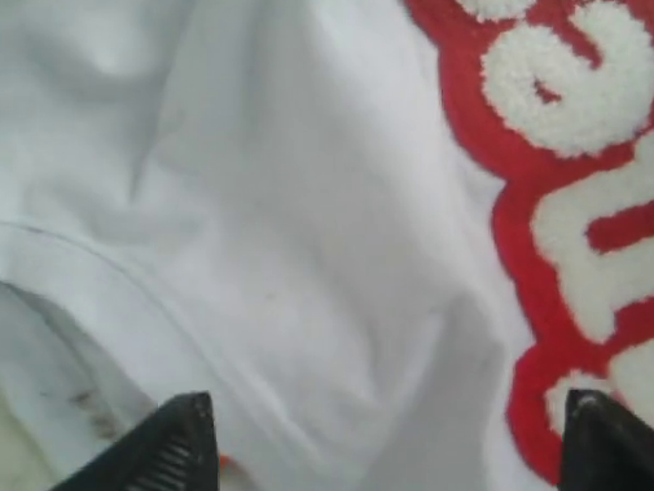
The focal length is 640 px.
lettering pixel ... (619, 284)
